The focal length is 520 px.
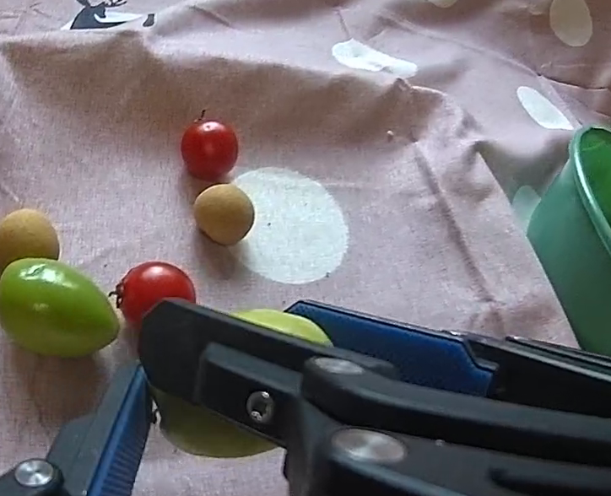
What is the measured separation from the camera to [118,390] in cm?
10.1

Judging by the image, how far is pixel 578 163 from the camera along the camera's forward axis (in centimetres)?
24.0

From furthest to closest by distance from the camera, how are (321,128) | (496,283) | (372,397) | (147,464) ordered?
(321,128), (496,283), (147,464), (372,397)

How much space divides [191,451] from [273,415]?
4.2 cm

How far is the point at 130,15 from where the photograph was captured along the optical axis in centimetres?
31.2

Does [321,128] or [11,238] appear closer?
[11,238]

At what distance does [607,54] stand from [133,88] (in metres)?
0.564

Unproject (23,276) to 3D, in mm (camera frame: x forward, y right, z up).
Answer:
(153, -93, -9)

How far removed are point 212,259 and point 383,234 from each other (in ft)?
0.305

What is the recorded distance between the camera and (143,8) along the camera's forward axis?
0.324 m

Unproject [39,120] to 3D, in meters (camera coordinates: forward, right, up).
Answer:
(0.220, -0.127, 0.062)

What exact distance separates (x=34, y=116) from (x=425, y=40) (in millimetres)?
351

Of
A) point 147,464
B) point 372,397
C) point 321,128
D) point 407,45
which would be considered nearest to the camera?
point 372,397

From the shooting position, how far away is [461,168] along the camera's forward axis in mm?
281

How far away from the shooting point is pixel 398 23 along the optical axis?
0.437 m

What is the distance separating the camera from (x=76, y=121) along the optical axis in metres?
0.230

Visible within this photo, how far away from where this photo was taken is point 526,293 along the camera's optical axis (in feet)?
0.790

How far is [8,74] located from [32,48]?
0.76 inches

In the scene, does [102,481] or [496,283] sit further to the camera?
[496,283]

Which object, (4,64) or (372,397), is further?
(4,64)

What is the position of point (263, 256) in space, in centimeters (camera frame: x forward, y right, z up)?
(23.7, -1.9, -0.4)

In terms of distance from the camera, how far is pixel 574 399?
10.1 cm

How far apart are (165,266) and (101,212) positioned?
2.14 inches
